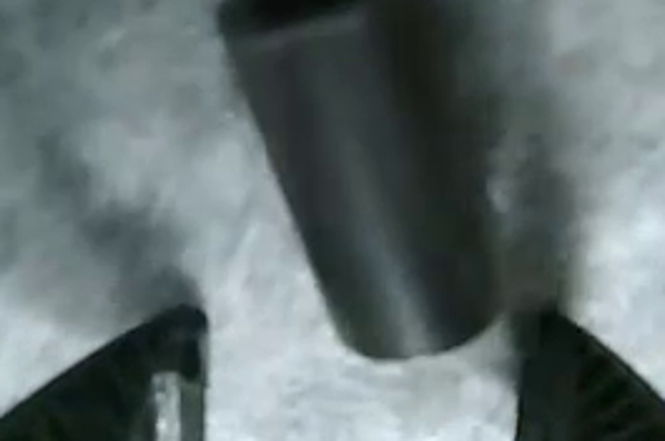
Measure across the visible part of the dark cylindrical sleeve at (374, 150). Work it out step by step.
True size ~ 1.6 cm
Opposite edges: (278, 182), (457, 123)
Size in the image = sqrt((457 - 278)**2 + (182 - 123)**2) = 188 px
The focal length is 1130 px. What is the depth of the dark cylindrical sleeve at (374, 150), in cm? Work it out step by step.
Depth = focal length * true size / size in the image = 1130 * 1.6 / 188 = 9.6 cm
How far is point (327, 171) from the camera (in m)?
0.093
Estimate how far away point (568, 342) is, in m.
0.114
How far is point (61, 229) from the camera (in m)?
0.114
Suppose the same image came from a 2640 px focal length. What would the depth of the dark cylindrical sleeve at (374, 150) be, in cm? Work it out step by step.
Depth = focal length * true size / size in the image = 2640 * 1.6 / 188 = 22.5 cm
